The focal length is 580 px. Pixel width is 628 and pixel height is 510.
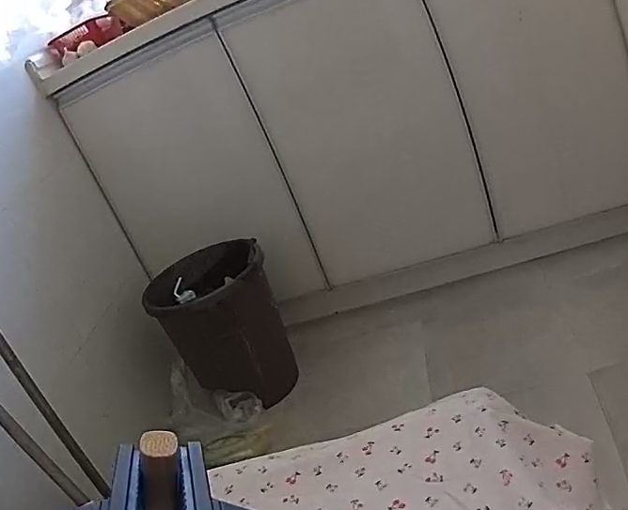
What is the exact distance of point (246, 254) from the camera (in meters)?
1.226

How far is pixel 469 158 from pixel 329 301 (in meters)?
0.464

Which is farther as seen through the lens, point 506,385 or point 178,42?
point 178,42

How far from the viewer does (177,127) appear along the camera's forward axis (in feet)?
3.866

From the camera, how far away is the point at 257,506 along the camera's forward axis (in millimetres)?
569

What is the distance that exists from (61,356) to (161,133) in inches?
20.36

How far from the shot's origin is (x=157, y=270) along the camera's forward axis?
1.340 meters

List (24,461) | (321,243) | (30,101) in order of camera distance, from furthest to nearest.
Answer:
(321,243), (30,101), (24,461)

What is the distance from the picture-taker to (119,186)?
4.100 ft

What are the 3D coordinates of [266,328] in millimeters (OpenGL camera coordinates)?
(-92, -142, -1123)

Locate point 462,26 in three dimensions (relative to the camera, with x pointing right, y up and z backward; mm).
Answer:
(309, 443, -1055)

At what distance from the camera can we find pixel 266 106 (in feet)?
3.782

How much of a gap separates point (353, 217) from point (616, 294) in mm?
592

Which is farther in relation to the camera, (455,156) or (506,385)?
(455,156)

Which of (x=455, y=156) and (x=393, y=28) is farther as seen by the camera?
(x=455, y=156)

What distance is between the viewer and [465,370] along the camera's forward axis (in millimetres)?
1072

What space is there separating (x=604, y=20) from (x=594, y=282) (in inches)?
21.21

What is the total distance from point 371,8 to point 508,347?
68.8 centimetres

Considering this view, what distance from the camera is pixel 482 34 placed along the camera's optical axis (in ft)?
3.470

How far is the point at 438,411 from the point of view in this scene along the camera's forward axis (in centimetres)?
61.6

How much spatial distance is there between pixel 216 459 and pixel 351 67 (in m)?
0.800

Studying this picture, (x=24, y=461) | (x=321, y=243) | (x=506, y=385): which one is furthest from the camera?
(x=321, y=243)

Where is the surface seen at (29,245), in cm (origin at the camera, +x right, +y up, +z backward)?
(-50.8, 2.5, -95.7)
